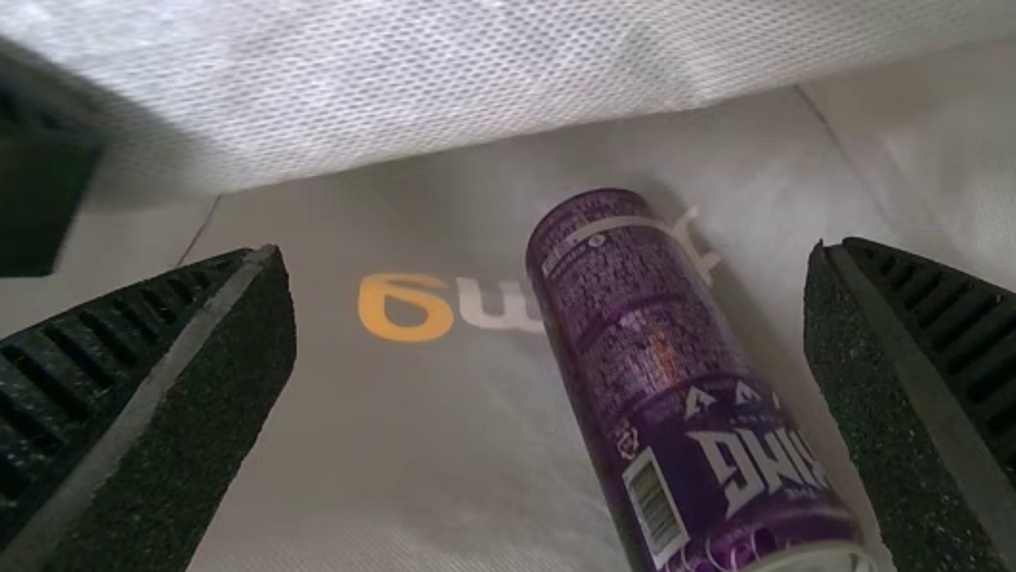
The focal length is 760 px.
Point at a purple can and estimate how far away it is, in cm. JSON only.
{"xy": [670, 410], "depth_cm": 19.9}
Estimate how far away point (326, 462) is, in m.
0.21
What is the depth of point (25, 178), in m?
0.09
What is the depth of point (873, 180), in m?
0.31
